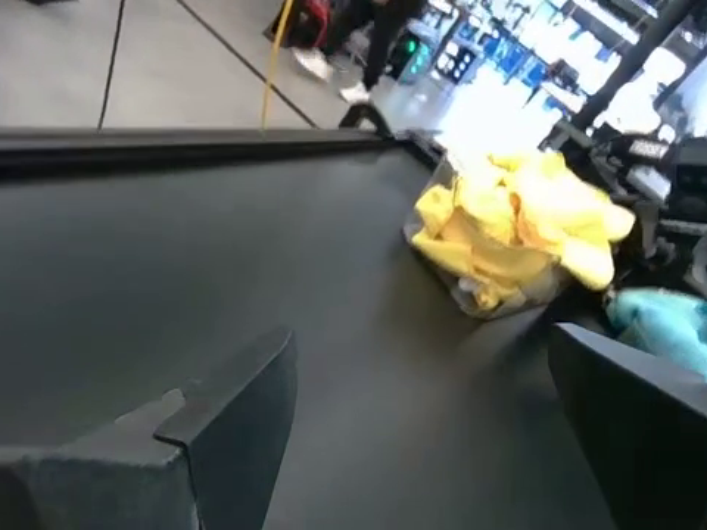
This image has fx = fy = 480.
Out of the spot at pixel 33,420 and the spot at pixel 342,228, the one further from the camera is the spot at pixel 342,228.
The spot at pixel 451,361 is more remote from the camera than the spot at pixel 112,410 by 186 millimeters.
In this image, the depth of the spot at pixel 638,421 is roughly 72 millimeters.
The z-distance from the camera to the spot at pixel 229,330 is 333 millimeters.
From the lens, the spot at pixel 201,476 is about 65 millimeters away.
